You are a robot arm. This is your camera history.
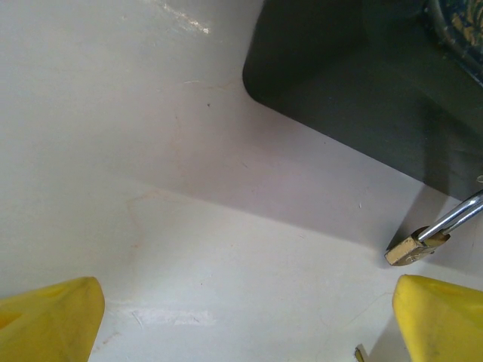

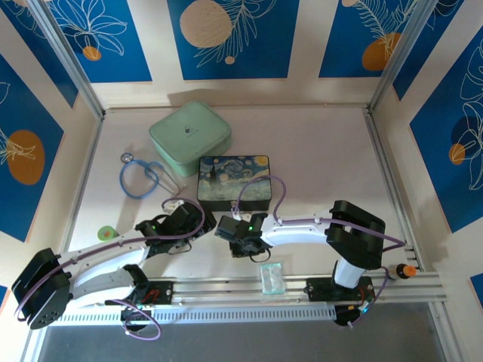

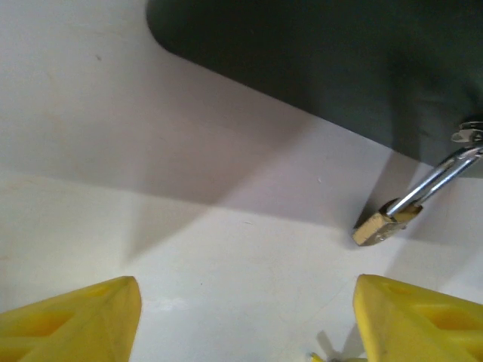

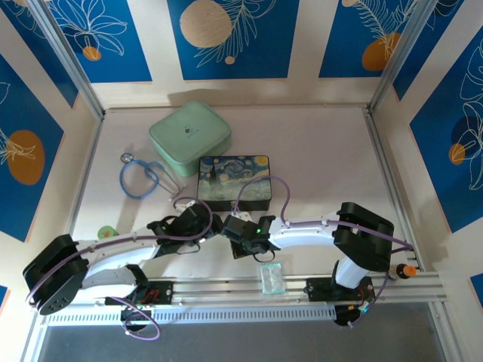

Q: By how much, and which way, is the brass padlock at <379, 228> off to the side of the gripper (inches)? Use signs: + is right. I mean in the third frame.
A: 2.6
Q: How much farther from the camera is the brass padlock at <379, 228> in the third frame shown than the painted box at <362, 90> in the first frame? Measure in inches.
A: 1.8
